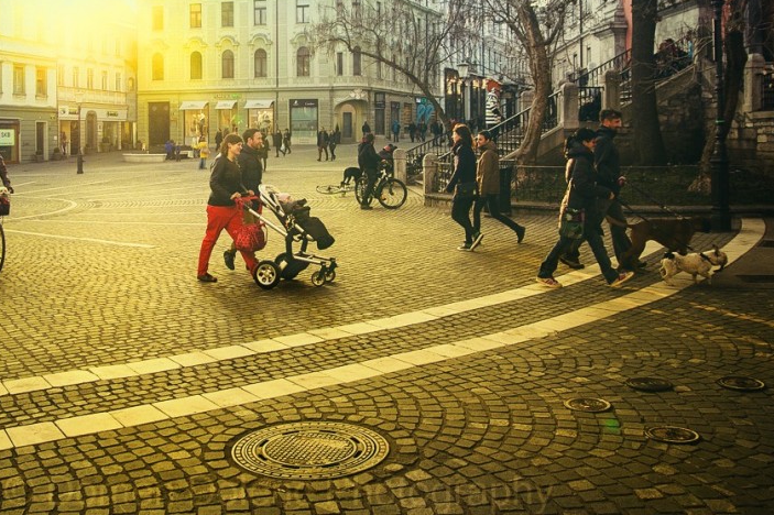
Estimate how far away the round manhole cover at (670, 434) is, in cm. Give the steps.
Edges: (645, 432), (701, 438)
Physical size ≈ 32.8 cm
Size in pixels = √((701 − 645)² + (438 − 432)²) = 56 px
Focal length ≈ 780 px
Distance = focal length × physical size ÷ size in pixels = 780 × 32.8 ÷ 56 = 456.9 cm
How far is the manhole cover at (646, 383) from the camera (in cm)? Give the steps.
Edges: (625, 384), (672, 384)
Physical size ≈ 32.8 cm
Size in pixels = 672 − 625 = 47 px
Distance = focal length × physical size ÷ size in pixels = 780 × 32.8 ÷ 47 = 544.3 cm
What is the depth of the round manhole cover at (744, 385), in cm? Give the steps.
Edges: (717, 383), (766, 385)
Physical size ≈ 33.8 cm
Size in pixels = √((766 − 717)² + (385 − 383)²) = 49 px
Distance = focal length × physical size ÷ size in pixels = 780 × 33.8 ÷ 49 = 538.0 cm
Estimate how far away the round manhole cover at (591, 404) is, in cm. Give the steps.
Edges: (563, 404), (612, 406)
Physical size ≈ 31.8 cm
Size in pixels = √((612 − 563)² + (406 − 404)²) = 49 px
Distance = focal length × physical size ÷ size in pixels = 780 × 31.8 ÷ 49 = 506.2 cm
